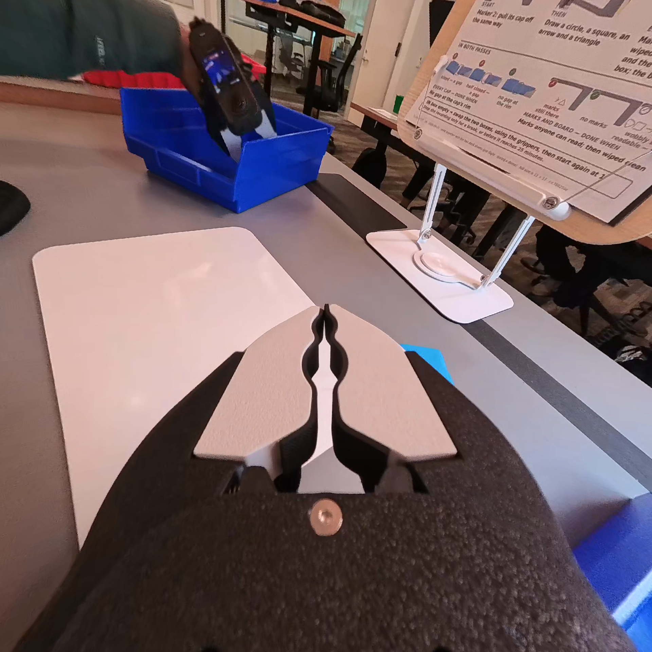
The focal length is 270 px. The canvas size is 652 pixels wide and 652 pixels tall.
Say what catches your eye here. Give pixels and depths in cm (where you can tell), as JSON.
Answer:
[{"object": "white stand", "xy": [441, 282], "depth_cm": 42.2}, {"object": "instruction sheet", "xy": [564, 88], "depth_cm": 26.7}, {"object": "blank whiteboard", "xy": [148, 317], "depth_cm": 25.5}, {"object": "red bin", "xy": [141, 77]}]

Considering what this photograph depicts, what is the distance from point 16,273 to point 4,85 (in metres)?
0.53

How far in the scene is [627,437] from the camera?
296 mm

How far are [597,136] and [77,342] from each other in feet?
1.60

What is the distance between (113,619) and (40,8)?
506 millimetres

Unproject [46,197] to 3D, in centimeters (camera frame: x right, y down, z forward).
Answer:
(-34.9, -16.1, 34.1)

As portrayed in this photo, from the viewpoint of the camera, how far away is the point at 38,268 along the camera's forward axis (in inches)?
10.31

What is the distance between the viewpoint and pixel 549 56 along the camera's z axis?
0.27 m

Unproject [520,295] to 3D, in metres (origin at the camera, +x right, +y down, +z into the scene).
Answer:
(0.329, -0.052, 0.463)

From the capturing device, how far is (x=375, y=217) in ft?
1.78

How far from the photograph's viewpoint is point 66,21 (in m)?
0.29

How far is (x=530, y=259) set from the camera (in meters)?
2.57

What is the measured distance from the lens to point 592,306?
1.82m

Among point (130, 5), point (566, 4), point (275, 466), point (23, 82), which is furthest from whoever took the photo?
point (23, 82)

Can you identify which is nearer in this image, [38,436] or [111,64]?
[38,436]

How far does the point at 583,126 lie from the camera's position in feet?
0.84

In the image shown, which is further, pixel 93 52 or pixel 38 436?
pixel 93 52

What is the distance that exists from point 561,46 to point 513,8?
0.255 ft
